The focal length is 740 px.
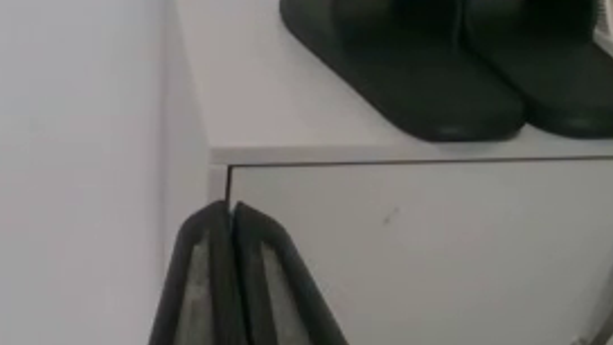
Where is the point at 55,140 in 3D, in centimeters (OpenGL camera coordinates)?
(-20.4, 2.7, -57.6)

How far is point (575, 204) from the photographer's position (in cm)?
38.3

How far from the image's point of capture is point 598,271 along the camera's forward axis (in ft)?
1.360

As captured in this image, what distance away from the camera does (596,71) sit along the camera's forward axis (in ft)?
1.296

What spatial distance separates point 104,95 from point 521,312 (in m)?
0.342

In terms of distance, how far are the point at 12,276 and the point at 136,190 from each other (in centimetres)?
14.5

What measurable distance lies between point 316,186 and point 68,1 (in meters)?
0.295

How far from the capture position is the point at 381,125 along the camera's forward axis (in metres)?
0.347

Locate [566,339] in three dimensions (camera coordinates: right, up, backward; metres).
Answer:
(0.145, -0.096, -0.440)

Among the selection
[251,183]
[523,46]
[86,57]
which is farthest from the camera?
[86,57]

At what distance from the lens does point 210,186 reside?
1.036 ft

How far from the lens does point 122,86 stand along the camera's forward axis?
1.869ft

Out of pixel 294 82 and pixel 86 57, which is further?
pixel 86 57

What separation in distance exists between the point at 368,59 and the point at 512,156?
8.2 cm

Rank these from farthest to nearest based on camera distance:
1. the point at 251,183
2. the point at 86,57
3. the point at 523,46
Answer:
the point at 86,57 → the point at 523,46 → the point at 251,183

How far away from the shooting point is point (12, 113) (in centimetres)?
55.7

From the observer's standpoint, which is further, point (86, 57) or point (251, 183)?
point (86, 57)

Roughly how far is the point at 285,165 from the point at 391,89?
0.067 metres

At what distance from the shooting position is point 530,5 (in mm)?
467

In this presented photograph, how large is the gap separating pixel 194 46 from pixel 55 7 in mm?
185

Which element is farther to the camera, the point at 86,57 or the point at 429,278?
the point at 86,57

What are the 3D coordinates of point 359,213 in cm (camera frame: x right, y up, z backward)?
(2.2, -1.9, -34.8)

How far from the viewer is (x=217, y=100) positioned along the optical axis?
0.346 metres
